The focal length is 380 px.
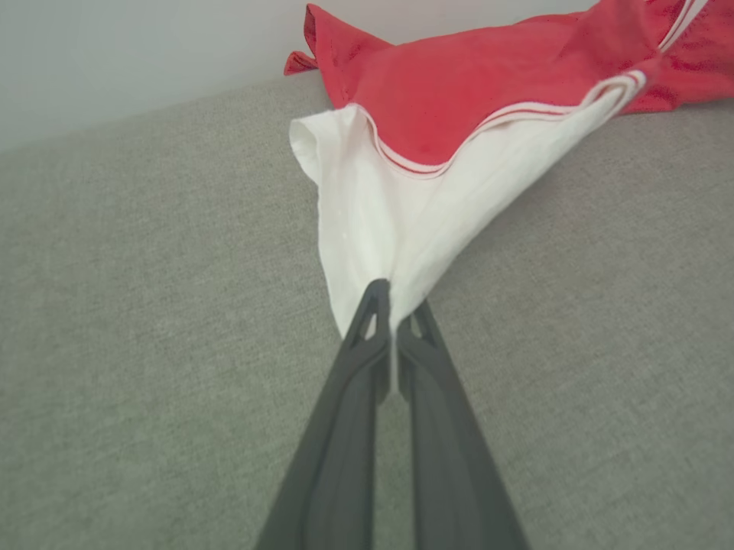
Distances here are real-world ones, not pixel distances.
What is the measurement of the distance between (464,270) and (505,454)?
0.273 ft

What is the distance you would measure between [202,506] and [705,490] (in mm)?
190

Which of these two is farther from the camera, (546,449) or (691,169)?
(691,169)

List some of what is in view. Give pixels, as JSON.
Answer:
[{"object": "sleeves", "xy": [394, 221]}]

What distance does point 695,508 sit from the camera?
126 mm

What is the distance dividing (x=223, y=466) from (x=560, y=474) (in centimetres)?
12.7

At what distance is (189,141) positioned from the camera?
10.33 inches

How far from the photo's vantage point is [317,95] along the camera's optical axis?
280 millimetres

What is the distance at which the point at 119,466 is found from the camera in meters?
0.150

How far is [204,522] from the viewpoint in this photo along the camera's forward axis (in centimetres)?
13.8

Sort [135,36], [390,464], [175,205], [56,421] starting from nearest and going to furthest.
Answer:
[390,464] < [56,421] < [175,205] < [135,36]

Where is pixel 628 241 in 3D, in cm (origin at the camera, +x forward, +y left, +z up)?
(18.5, -13.9, 1.8)

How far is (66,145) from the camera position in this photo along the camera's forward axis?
27.9cm

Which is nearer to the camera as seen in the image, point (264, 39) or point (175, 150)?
point (175, 150)

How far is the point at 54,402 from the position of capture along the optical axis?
166 millimetres

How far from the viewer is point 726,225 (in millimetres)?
186

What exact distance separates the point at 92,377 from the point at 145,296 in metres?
0.041

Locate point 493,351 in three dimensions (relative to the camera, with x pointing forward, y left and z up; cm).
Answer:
(16.1, -5.5, -3.3)
